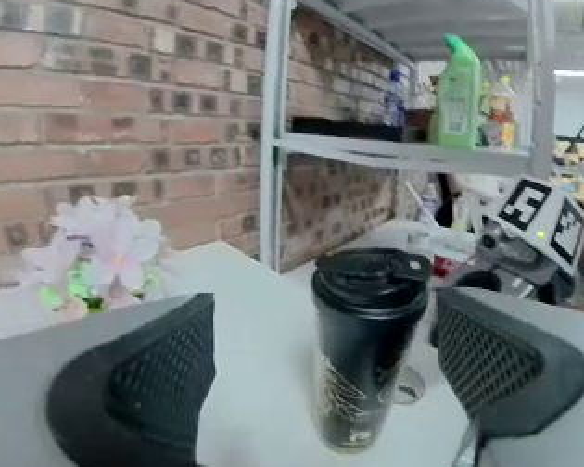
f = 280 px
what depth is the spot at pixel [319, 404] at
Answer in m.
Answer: I'd estimate 0.259 metres.
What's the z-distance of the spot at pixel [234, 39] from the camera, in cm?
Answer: About 55.2 centimetres.
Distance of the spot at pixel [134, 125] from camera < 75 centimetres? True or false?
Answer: true
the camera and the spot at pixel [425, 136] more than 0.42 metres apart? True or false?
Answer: true
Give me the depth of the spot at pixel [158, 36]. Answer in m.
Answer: 0.439 metres from the camera.
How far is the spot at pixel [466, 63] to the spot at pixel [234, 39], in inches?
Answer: Around 20.6 inches.
